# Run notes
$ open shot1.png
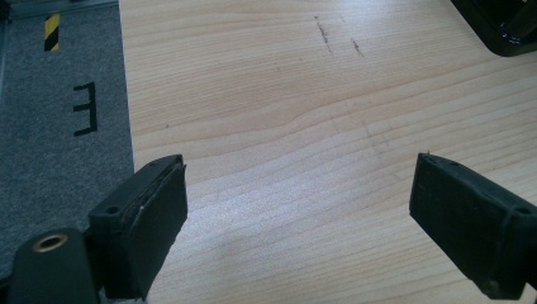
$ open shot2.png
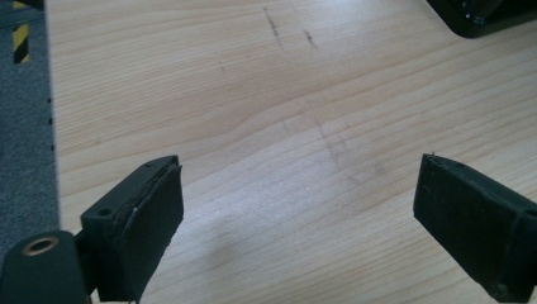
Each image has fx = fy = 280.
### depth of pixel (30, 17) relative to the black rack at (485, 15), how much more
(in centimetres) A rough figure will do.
Approx. 84 centimeters.

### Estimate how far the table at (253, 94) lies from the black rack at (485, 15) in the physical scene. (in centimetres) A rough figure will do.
Approx. 16 centimeters.

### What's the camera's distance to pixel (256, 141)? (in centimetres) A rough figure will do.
Approx. 16 centimeters.

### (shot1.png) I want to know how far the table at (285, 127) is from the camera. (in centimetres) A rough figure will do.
Approx. 18 centimeters.

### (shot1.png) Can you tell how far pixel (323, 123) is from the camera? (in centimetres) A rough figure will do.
Approx. 18 centimeters.

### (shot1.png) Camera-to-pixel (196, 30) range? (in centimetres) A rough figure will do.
Approx. 21 centimeters.

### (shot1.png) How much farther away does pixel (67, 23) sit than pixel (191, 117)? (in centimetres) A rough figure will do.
Approx. 85 centimeters.

